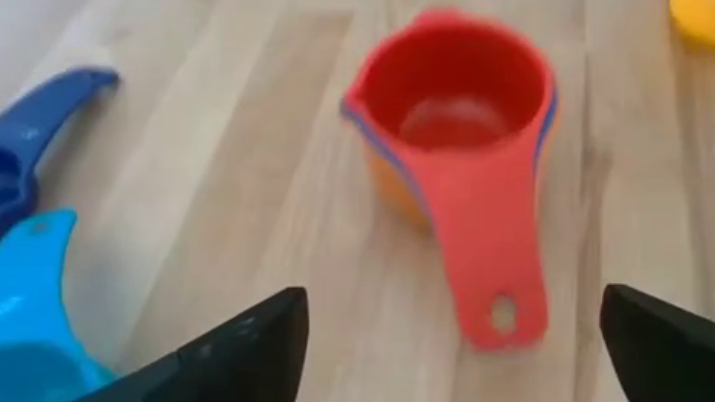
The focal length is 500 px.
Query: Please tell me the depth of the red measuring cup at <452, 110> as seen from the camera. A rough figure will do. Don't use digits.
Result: Twenty-four centimetres.
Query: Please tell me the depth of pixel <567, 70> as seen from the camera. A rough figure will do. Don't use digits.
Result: Twenty-seven centimetres.
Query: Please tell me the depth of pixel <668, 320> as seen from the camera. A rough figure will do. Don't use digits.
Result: Eight centimetres.
